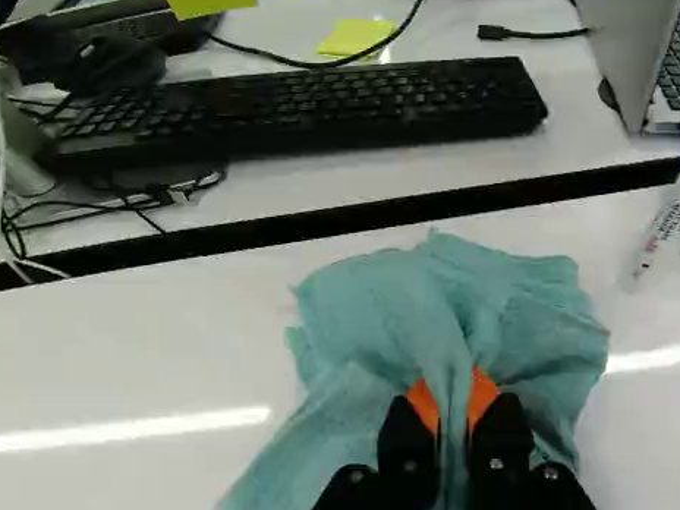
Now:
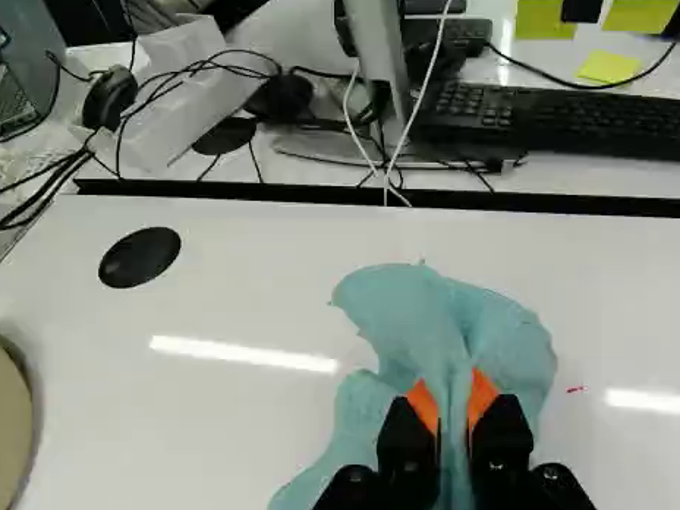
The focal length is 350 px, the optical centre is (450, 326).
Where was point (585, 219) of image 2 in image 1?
[286, 250]
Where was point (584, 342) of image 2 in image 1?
[244, 463]
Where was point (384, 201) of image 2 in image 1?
[24, 278]
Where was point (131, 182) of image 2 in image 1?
out of view
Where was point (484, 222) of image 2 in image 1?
[137, 285]
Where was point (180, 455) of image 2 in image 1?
out of view
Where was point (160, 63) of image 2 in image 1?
out of view
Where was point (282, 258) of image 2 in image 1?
out of view
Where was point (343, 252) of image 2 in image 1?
out of view
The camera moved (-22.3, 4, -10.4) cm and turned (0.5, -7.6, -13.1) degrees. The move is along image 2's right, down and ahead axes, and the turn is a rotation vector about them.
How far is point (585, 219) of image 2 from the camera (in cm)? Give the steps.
Same point in image 1: (286, 250)
Lens distortion: small
With the camera's turn undone = (286, 250) rotated by (-0.5, 7.6, 13.1) degrees = (359, 228)
Parallax in x = 359 - 585 = -226 px
Pixels from centre = 359 - 450 = -91 px
Depth = (focal length × move right - pixels from centre × move ahead) / parallax = (350 × (-22.3) - (-91) × (-10.4)) / (-226) = (-7805 - 946.4) / (-226) = -8751.4 / (-226) = 38.7 cm
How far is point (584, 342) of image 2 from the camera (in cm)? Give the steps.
Same point in image 1: (244, 463)
Lens distortion: small
With the camera's turn undone = (244, 463) rotated by (-0.5, 7.6, 13.1) degrees = (278, 415)
Parallax in x = 278 - 584 = -306 px
Pixels from centre = 278 - 450 = -172 px
Depth = (focal length × move right - pixels from centre × move ahead) / parallax = (350 × (-22.3) - (-172) × (-10.4)) / (-306) = (-7805 - 1788.8) / (-306) = -9593.8 / (-306) = 31.4 cm
